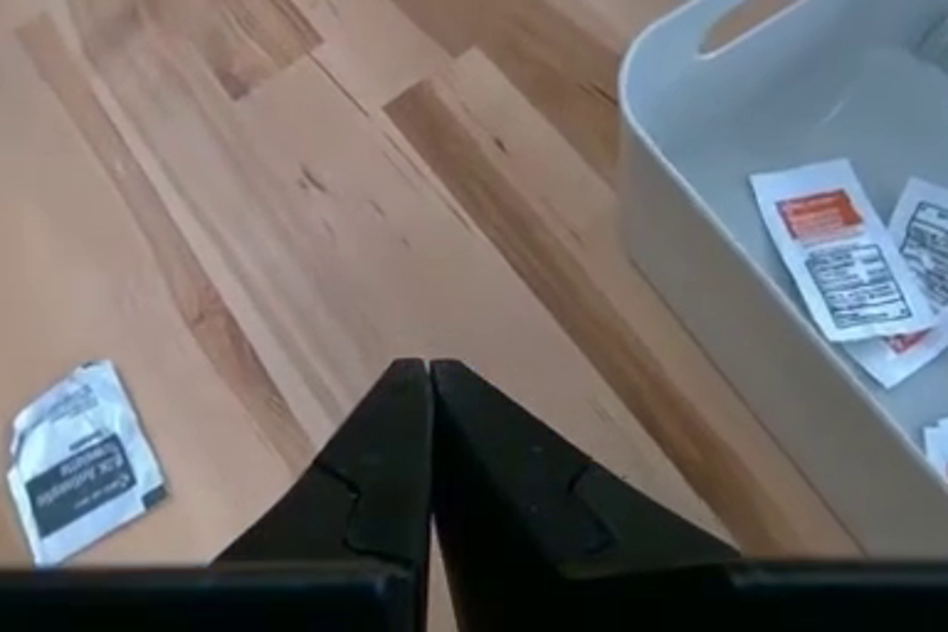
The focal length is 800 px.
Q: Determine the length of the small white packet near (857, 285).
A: approximately 59 mm
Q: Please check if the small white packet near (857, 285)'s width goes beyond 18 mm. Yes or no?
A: yes
